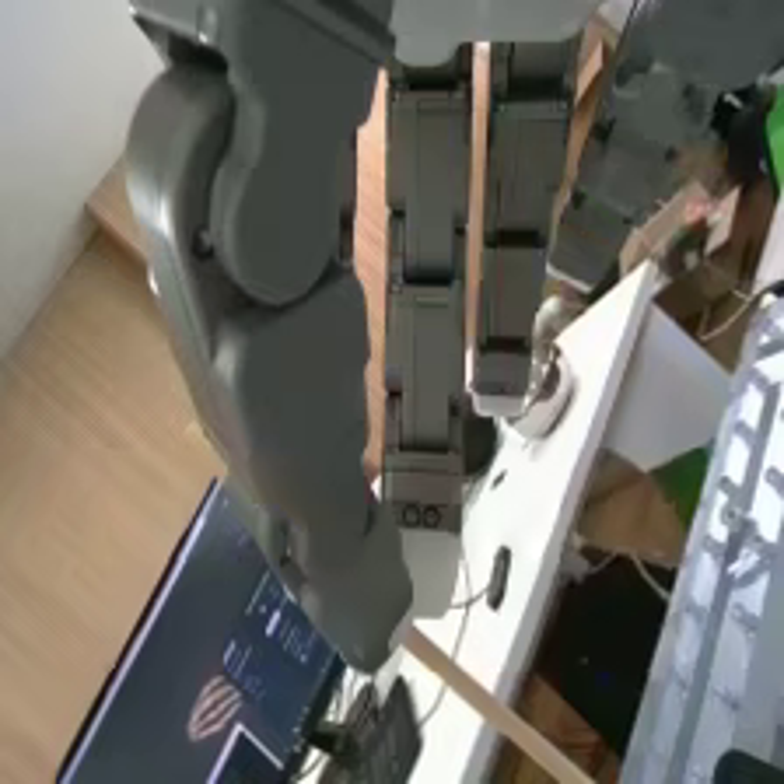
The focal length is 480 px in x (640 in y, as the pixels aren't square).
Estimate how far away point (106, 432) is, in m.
2.467
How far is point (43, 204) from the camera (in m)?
2.076
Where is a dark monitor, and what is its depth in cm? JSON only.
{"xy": [222, 680], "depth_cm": 79.8}
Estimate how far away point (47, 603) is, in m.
2.277
